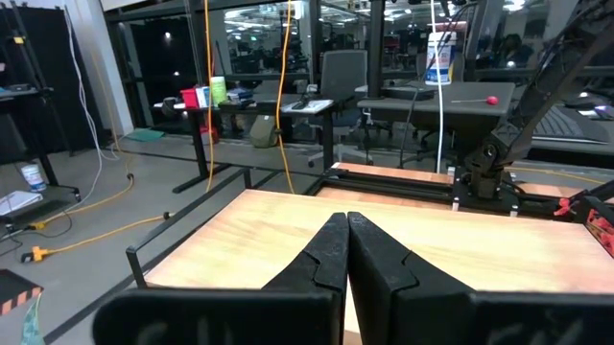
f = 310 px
<question>How far from the camera would you say the surface at (404, 258) is?
A) 0.05m
B) 0.11m
C) 0.16m
D) 0.07m</question>
<answer>D</answer>
<question>How far from the camera would you say the surface at (21, 48) is?
A) 11.48m
B) 5.52m
C) 2.65m</question>
<answer>C</answer>
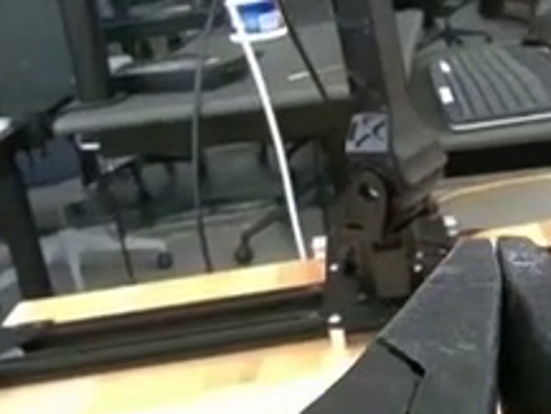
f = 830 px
<question>How far from the camera would you say the surface at (260, 102) is?
A) 1.10m
B) 1.88m</question>
<answer>A</answer>
<question>How far from the camera would you say the surface at (448, 52) is?
A) 1.45m
B) 0.71m
C) 2.96m</question>
<answer>A</answer>
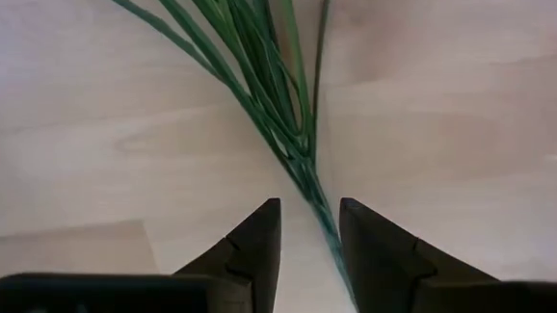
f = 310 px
<question>How far from the camera would you say the surface at (20, 214) is?
A) 0.21m
B) 0.14m
C) 0.09m</question>
<answer>B</answer>
<question>How far from the camera would you say the surface at (379, 289) is?
A) 0.07m
B) 0.02m
C) 0.04m
D) 0.03m</question>
<answer>A</answer>
